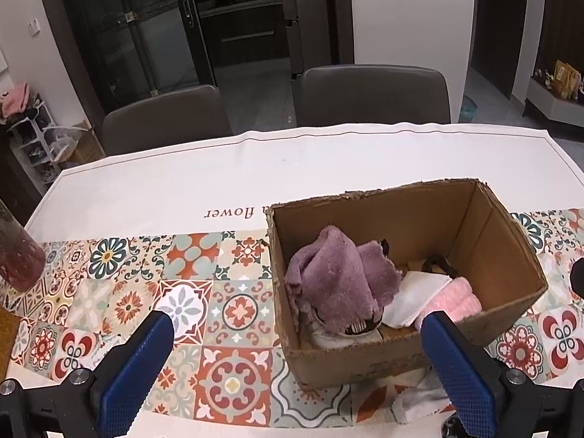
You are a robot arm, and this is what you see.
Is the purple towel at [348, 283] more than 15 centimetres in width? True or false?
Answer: False
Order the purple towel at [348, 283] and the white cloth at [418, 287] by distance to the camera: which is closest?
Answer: The purple towel
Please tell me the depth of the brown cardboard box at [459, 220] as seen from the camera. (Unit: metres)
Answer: Around 0.333 metres
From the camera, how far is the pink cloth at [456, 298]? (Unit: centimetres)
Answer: Around 29.0 centimetres
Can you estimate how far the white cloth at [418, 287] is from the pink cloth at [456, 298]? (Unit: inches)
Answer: Around 2.0 inches
